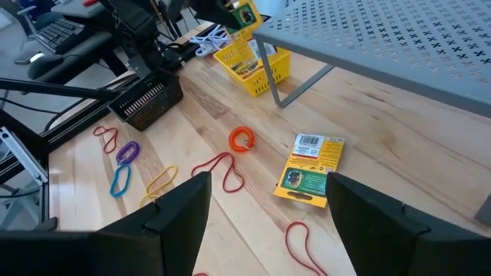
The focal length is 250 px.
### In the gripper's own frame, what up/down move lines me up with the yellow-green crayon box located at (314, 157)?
3.7 inches down

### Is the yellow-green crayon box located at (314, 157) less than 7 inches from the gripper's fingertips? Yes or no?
no

